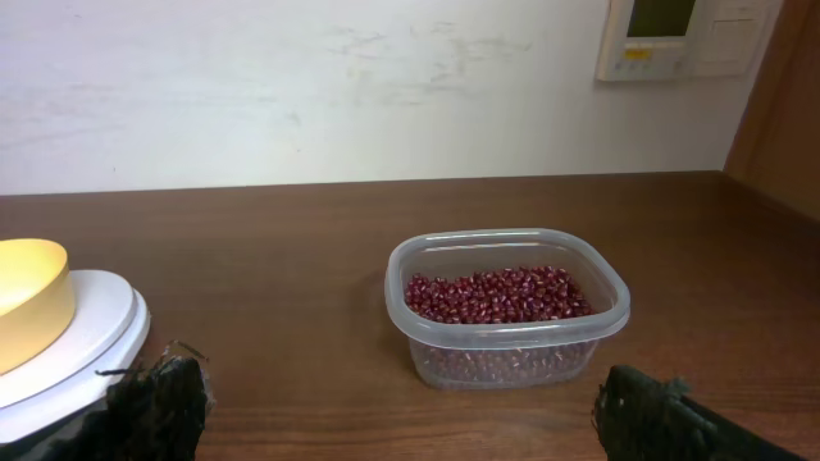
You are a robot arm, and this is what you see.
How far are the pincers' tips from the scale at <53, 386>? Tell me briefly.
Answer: Estimated at 29.6 centimetres.
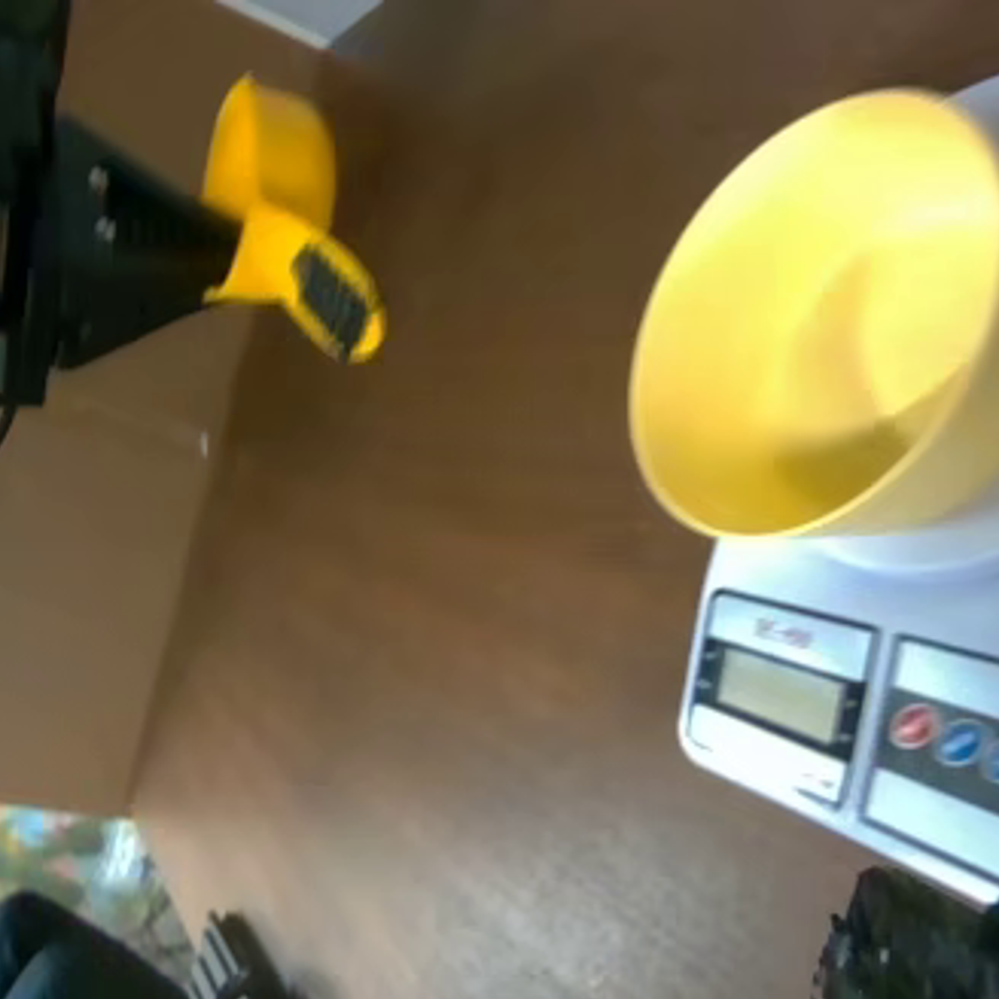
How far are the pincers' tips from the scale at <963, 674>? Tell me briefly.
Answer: Estimated at 22.9 centimetres.
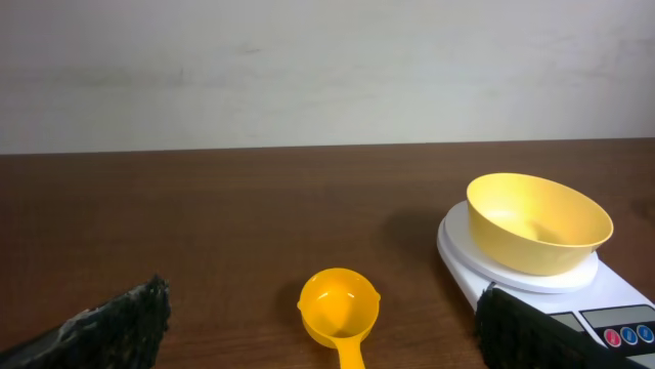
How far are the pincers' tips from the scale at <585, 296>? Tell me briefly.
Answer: Estimated at 30.9 centimetres.
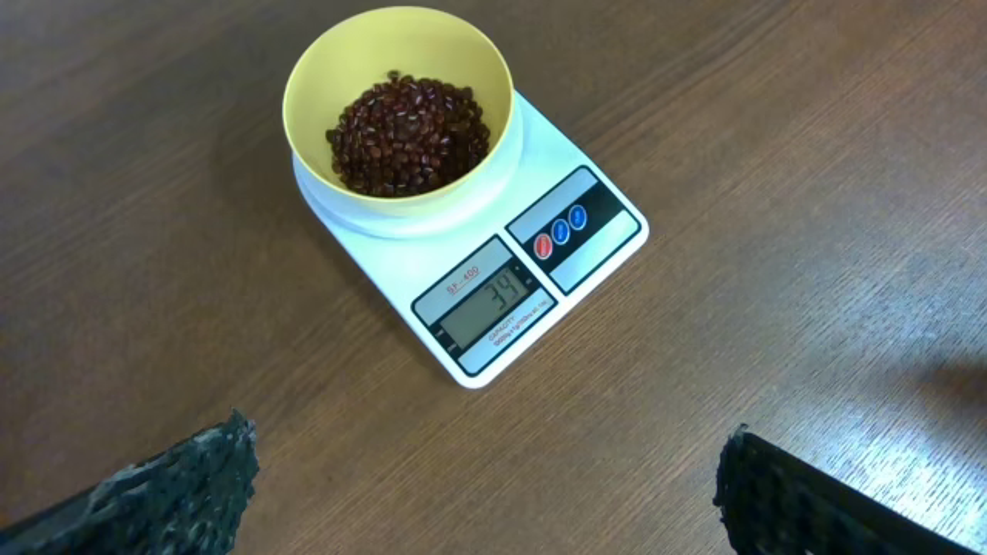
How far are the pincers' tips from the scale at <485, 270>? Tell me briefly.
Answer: Estimated at 20.4 centimetres.
